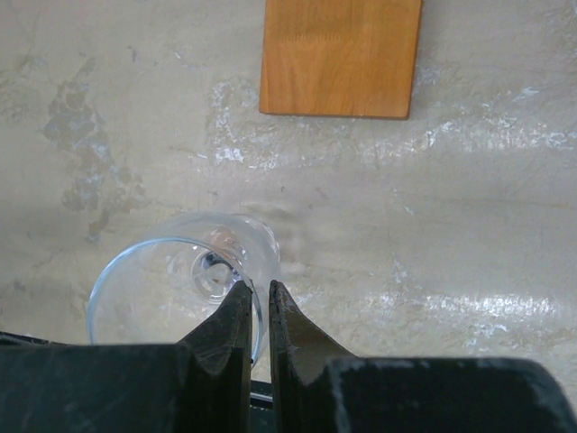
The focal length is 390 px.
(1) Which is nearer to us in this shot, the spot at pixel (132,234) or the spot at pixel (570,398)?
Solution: spot at pixel (570,398)
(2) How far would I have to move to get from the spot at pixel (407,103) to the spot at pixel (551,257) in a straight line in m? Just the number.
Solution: 0.152
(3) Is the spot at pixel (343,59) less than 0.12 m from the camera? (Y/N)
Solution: N.
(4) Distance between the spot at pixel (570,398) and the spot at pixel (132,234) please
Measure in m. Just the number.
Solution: 0.418
